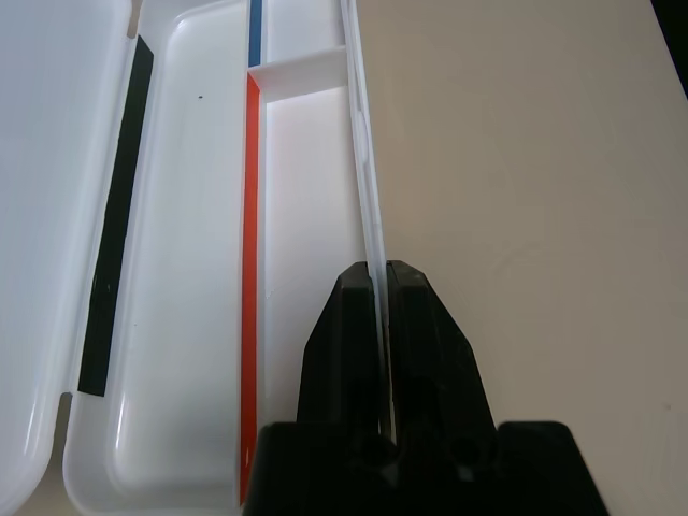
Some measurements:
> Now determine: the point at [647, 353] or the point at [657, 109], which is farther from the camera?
point at [657, 109]
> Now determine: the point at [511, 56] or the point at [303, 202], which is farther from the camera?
point at [511, 56]
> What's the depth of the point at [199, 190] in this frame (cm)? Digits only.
15.0
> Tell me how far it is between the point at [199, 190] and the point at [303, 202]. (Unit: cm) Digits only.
3.9
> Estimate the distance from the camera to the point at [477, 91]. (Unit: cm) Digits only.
15.9
